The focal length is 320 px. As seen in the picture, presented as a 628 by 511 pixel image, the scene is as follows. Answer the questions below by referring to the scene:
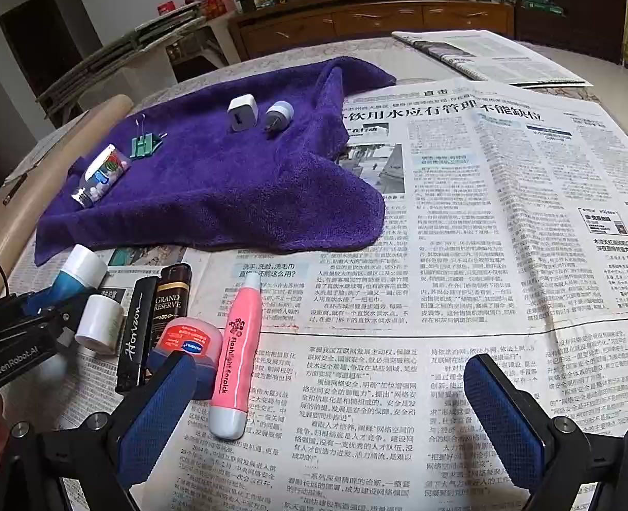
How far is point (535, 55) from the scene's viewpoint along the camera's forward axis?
31.7 cm

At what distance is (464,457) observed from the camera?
3.88 inches

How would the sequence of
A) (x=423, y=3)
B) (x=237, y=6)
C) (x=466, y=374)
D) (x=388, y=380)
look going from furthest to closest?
1. (x=237, y=6)
2. (x=423, y=3)
3. (x=388, y=380)
4. (x=466, y=374)

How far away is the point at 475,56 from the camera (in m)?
0.321

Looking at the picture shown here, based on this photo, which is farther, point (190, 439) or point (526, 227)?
point (526, 227)

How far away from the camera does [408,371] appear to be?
0.422 ft

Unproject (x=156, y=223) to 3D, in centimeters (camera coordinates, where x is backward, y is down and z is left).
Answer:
(-20.4, -2.3, 11.1)

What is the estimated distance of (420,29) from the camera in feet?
4.929

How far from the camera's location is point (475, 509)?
0.083 meters

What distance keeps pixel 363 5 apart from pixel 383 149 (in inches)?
74.27

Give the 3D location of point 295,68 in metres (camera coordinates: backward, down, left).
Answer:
(-0.295, -0.198, 0.022)

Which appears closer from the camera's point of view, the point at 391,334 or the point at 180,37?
the point at 391,334

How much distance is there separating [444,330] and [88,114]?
750 mm

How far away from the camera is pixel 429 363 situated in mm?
128

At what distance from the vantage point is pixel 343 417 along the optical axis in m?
0.123

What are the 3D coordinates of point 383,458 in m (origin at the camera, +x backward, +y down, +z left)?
(-0.108, 0.082, -0.027)

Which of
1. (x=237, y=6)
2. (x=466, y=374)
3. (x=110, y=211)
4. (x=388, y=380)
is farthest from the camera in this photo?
(x=237, y=6)

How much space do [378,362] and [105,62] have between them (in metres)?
1.606

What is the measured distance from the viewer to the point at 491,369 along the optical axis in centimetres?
8.7

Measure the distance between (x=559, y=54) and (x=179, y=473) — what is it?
2.454 metres

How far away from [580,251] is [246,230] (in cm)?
19.9

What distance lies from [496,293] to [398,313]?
0.051 meters

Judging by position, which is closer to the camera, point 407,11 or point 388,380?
point 388,380
